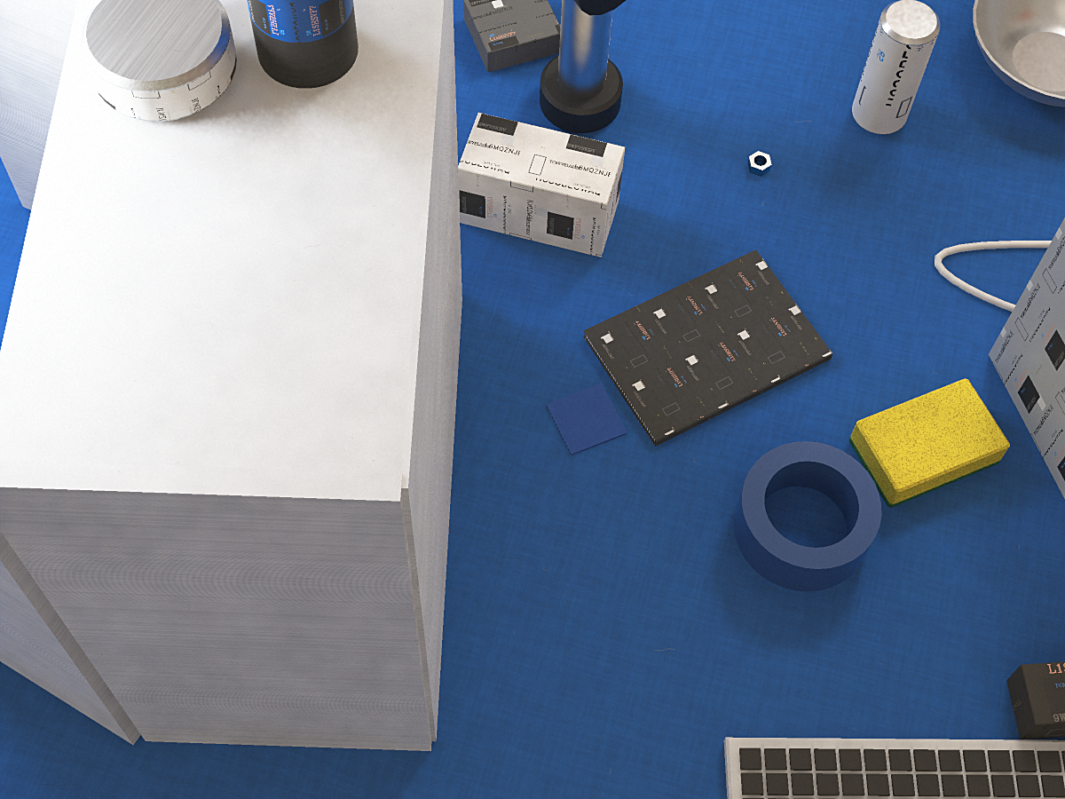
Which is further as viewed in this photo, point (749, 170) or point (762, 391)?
point (749, 170)

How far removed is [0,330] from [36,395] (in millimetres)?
586

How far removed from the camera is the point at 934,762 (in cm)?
118.5

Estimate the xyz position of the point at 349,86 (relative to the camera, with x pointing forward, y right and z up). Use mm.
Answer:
(921, -108, 184)

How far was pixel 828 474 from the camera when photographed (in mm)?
1279

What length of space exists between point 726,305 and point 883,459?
0.660 feet

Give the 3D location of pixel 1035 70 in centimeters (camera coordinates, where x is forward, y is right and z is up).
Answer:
(152.6, 49.1, 32.1)

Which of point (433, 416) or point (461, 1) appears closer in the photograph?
point (433, 416)

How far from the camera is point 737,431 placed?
1.335 m

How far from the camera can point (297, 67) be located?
2.965ft

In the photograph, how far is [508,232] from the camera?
1.421m

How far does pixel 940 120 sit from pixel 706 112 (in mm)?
224

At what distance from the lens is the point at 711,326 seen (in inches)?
54.04

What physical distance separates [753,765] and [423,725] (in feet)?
0.830

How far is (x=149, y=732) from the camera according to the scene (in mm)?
1175

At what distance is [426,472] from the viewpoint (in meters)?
0.950

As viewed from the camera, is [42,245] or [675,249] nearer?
[42,245]
